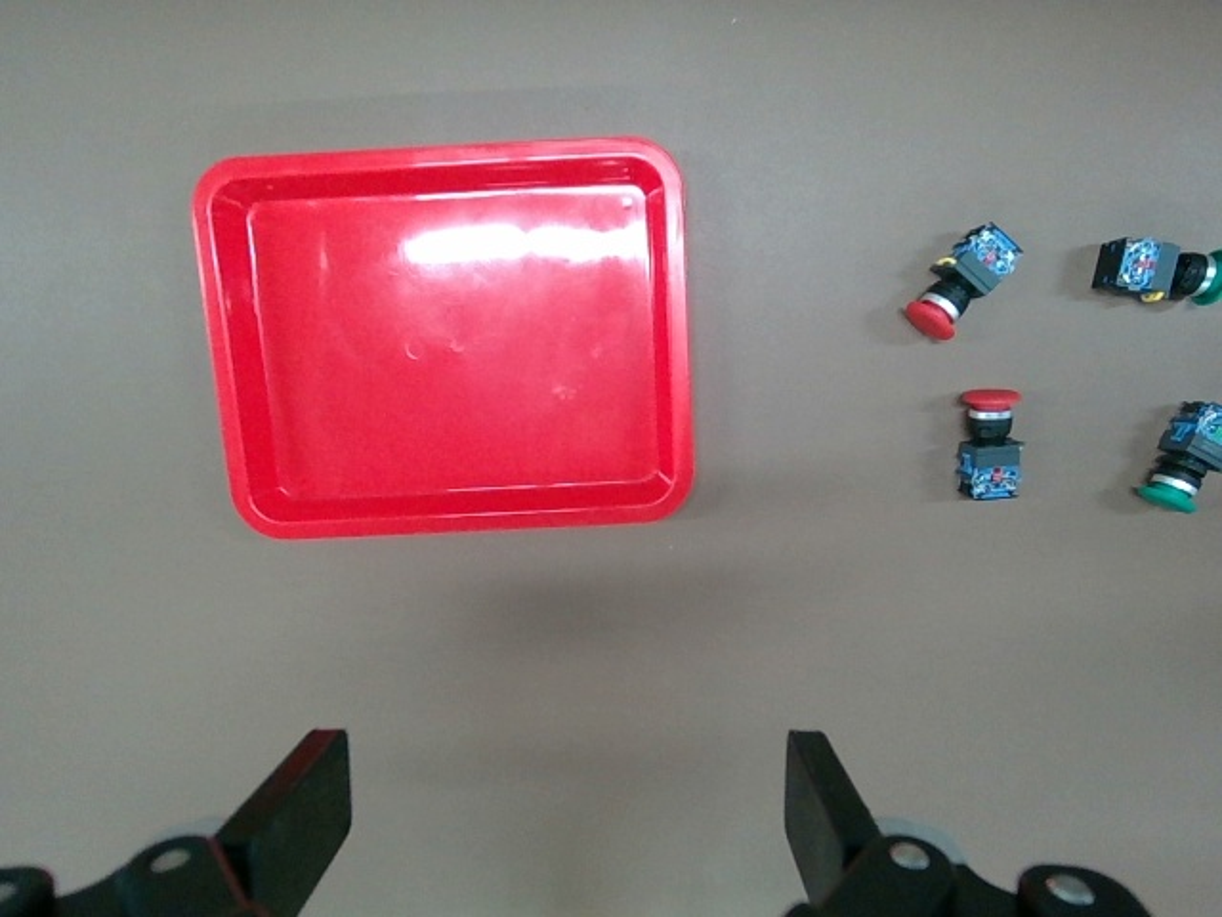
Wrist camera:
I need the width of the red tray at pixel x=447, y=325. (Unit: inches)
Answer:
12.9
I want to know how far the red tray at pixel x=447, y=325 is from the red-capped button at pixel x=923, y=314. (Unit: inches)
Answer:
13.2
